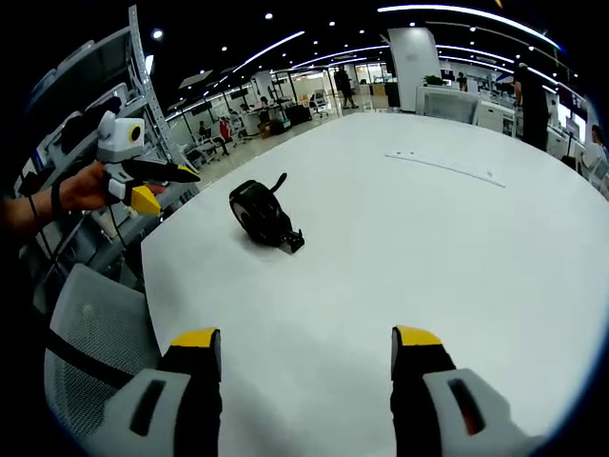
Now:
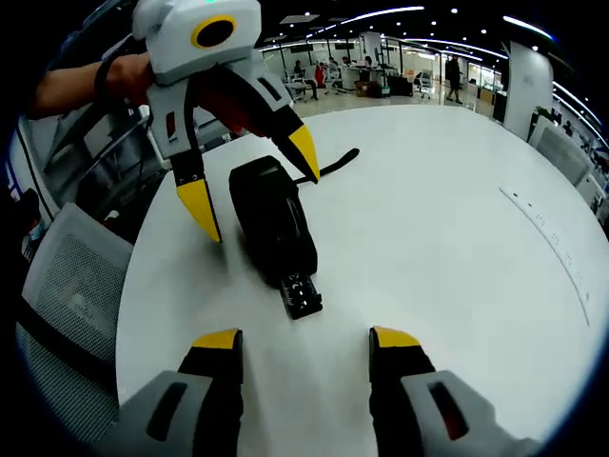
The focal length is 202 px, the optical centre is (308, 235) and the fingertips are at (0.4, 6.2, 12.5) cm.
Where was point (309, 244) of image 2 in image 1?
[287, 220]
